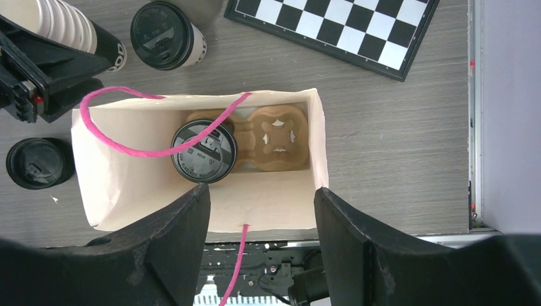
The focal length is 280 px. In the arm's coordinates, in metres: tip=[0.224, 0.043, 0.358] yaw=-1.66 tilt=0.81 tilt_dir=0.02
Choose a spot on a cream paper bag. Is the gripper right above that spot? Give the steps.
Cream paper bag: at (130, 185)
Going straight down, the gripper lands at: (285, 153)
Error right in the picture ≈ -0.163 m
Error up in the picture ≈ -0.025 m
Picture right, in the arm's axes = (cos(yaw), sin(yaw)) = (cos(-1.66), sin(-1.66)) = (-0.089, -0.996)
Picture up, in the arm's axes = (-sin(yaw), cos(yaw)) = (0.996, -0.089)
Move = error right × picture right + error up × picture up = -0.163 × (-0.089, -0.996) + (-0.025) × (0.996, -0.089) = (-0.010, 0.165) m
New position = tip + move = (0.224, 0.043) + (-0.010, 0.165) = (0.214, 0.208) m
Distance to move = √((-0.010)² + 0.165²) = 0.165 m
Lined up (within 0.02 m)? 0.165 ≥ 0.02, so no
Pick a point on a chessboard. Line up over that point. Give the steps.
Chessboard: at (367, 32)
Going straight down, the gripper lands at: (285, 153)
Error right in the picture ≈ 0.130 m
Error up in the picture ≈ 0.197 m
Picture right, in the arm's axes = (cos(yaw), sin(yaw)) = (cos(-1.66), sin(-1.66)) = (-0.089, -0.996)
Picture up, in the arm's axes = (-sin(yaw), cos(yaw)) = (0.996, -0.089)
Move = error right × picture right + error up × picture up = 0.130 × (-0.089, -0.996) + 0.197 × (0.996, -0.089) = (0.185, -0.147) m
New position = tip + move = (0.224, 0.043) + (0.185, -0.147) = (0.409, -0.104) m
Distance to move = √(0.185² + (-0.147)²) = 0.236 m
Lined up before the move (within 0.02 m)? 0.236 ≥ 0.02, so no
